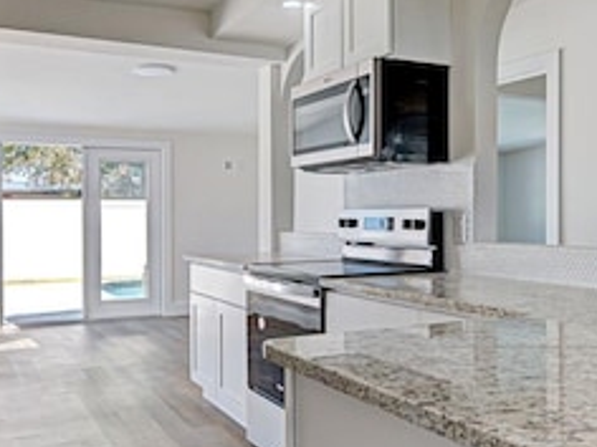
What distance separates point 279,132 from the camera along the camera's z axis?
4342 millimetres

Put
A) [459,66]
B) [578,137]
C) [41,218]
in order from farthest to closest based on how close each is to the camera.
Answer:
[41,218] → [578,137] → [459,66]

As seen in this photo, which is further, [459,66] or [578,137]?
[578,137]

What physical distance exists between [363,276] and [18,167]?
5.52 metres

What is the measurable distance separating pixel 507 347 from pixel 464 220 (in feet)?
5.79

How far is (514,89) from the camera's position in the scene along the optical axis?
193 inches

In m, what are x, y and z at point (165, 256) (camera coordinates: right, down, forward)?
(-1.54, 0.38, 7.81)

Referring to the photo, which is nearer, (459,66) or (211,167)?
(459,66)

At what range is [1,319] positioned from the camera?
6854 mm

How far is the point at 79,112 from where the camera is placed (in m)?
6.63

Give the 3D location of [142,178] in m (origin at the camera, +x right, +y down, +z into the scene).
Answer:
(-1.80, -0.52, 7.83)

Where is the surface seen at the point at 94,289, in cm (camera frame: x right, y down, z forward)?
(-224, 72, 741)

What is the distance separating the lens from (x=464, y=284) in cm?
252

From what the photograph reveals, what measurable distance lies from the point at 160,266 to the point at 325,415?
22.3 ft

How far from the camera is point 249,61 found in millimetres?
4195

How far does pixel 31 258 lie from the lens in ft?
23.8

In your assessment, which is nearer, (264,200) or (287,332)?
(287,332)

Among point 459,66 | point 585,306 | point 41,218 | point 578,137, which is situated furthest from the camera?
point 41,218

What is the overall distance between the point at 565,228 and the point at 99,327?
15.7ft

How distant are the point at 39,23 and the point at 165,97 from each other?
98.7 inches

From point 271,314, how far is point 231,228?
17.2 ft

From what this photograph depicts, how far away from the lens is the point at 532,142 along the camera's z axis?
6.32 metres

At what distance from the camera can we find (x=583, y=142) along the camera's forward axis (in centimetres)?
383
